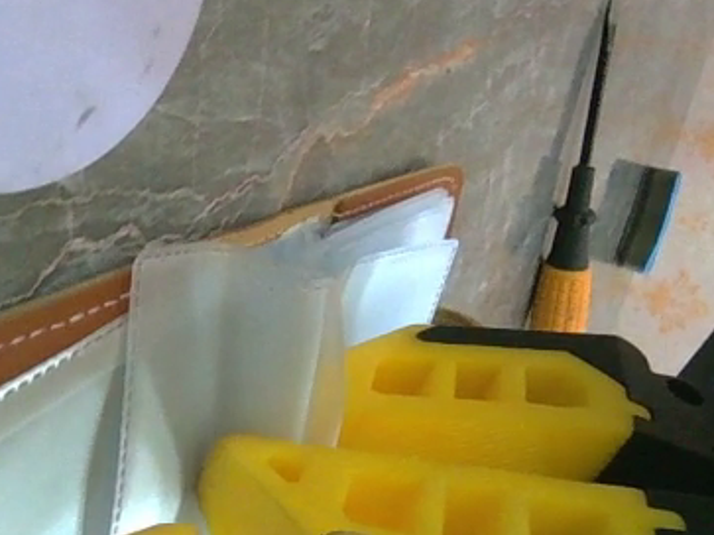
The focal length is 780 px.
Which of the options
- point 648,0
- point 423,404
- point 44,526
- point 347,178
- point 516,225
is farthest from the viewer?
point 648,0

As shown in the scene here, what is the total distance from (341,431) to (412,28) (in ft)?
0.27

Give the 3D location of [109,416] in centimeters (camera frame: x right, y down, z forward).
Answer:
(-3.3, 2.0, 9.9)

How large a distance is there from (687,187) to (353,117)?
0.64 meters

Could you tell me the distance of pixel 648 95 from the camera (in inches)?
17.74

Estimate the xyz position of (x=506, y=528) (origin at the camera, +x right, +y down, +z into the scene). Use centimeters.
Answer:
(1.9, 3.4, 10.4)

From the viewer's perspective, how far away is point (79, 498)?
98mm

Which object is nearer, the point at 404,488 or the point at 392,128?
the point at 404,488

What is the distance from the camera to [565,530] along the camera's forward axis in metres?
0.11

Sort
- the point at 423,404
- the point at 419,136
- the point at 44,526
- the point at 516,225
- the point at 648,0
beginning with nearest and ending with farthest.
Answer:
1. the point at 44,526
2. the point at 423,404
3. the point at 419,136
4. the point at 516,225
5. the point at 648,0

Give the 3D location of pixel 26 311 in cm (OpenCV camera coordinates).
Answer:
(-3.7, 0.5, 8.3)

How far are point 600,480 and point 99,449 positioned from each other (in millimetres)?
78

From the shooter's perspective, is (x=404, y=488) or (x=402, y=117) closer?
(x=404, y=488)

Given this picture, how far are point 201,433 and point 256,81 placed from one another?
0.05 m

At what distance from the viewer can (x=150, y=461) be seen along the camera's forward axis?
10.6cm

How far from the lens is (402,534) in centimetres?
10.3

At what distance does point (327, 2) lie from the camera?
127mm

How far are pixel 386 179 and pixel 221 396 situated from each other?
71 millimetres

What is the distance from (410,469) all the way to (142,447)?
3.8 centimetres

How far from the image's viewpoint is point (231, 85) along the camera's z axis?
0.11m

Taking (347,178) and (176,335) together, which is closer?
(176,335)

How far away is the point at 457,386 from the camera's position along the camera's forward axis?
0.14 metres

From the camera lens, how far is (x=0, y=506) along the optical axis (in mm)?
84
